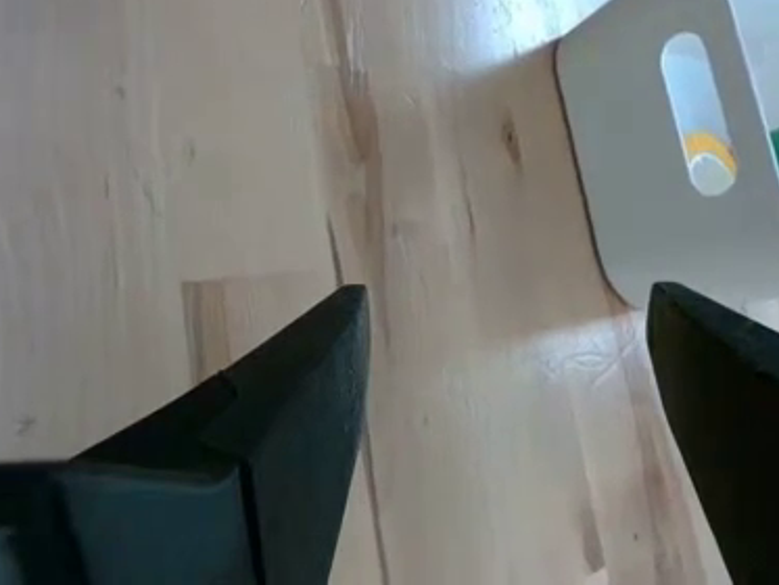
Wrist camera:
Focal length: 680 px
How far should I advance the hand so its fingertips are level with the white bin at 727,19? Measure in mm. Something like 136 millimetres.
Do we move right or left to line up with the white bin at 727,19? Right, no doubt.
